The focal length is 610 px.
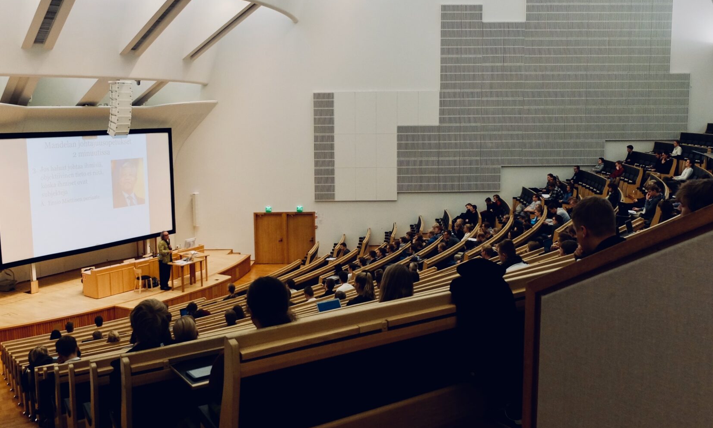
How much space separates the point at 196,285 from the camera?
11.4 meters

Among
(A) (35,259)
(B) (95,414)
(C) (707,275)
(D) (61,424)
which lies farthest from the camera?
(A) (35,259)

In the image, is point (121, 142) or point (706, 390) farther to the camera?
point (121, 142)

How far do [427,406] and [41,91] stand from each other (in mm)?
11733

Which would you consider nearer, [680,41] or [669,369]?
[669,369]

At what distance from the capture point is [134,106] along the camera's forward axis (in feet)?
43.7

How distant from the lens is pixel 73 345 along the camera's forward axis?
16.1 ft

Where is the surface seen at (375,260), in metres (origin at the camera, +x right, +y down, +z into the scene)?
(0.29, 0.75, 9.86)

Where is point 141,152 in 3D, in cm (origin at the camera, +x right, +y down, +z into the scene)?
(-439, -125, 1237)

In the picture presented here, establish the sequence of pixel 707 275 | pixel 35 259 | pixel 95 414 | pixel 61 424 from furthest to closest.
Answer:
pixel 35 259, pixel 61 424, pixel 95 414, pixel 707 275

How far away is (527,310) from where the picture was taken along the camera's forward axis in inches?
71.7

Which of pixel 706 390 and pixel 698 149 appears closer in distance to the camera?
pixel 706 390

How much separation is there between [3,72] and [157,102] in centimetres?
494

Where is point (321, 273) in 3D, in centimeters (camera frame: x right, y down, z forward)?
(-57, 95, 986)

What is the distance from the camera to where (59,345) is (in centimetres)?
483

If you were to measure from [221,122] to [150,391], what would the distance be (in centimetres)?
1132

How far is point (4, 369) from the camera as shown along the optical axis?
7.50 metres

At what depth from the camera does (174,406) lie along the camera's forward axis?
2967 mm

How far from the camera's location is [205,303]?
869cm

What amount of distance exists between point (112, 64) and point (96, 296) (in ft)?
13.1

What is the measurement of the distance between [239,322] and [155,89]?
9.06m

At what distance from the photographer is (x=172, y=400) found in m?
2.97

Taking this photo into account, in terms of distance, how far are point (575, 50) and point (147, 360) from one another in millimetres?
12805
